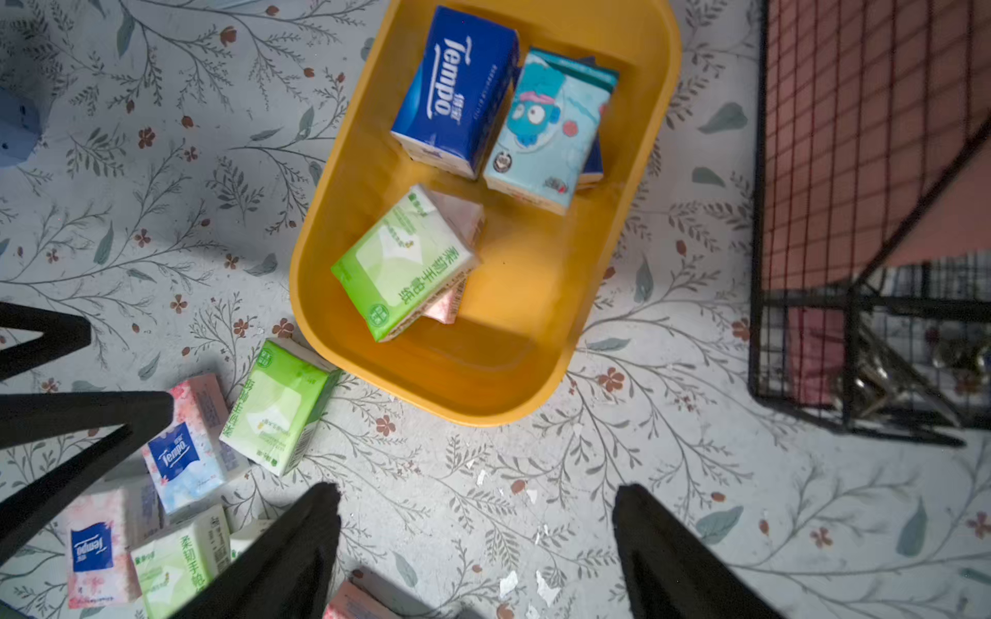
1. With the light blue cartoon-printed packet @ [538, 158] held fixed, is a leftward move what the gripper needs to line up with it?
no
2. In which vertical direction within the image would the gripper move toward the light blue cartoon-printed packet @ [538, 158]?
up
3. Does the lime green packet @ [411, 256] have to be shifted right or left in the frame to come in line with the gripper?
right
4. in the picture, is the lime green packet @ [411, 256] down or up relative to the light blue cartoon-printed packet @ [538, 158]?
down
